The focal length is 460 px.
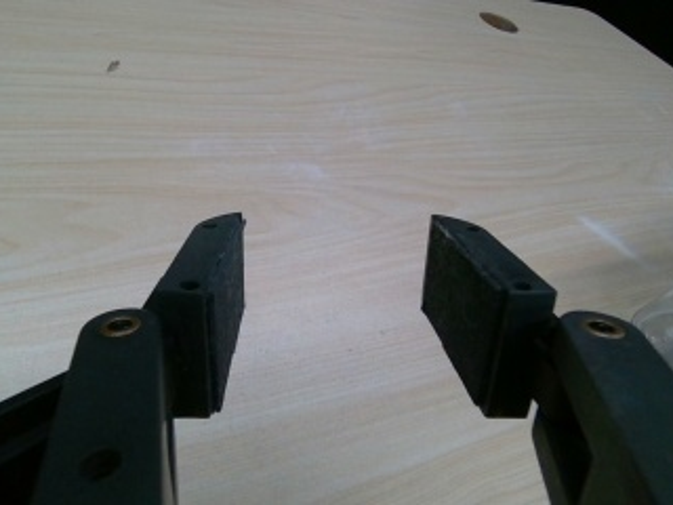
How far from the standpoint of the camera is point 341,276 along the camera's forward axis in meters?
0.227

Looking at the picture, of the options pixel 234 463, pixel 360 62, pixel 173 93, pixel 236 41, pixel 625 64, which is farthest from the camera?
pixel 625 64

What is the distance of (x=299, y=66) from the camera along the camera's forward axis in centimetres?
34.7

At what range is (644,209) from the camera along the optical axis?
361 millimetres

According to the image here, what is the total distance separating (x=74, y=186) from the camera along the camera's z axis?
21.1 cm

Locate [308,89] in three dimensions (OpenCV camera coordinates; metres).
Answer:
(-0.021, -0.119, 0.330)

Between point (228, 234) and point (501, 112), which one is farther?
point (501, 112)

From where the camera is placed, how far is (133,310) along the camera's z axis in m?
0.075

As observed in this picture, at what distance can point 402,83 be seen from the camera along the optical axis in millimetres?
379

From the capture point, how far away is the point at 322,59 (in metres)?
0.364

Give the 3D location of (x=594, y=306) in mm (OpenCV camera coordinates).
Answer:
(147, 31, 270)

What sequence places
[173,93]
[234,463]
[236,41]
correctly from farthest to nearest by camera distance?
[236,41]
[173,93]
[234,463]

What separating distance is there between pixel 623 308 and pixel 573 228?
6.3cm

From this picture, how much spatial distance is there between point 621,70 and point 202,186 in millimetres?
552

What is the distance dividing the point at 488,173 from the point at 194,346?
0.290m

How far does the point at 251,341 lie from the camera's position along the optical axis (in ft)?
0.621

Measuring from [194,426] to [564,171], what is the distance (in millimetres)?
328

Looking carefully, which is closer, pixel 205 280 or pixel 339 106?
pixel 205 280

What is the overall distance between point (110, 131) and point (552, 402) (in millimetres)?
248

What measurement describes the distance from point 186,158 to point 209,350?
0.189 metres

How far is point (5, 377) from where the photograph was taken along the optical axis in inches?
5.94

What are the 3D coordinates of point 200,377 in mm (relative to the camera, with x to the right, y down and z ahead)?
(-25, 23, 81)

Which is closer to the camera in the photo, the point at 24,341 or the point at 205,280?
the point at 205,280
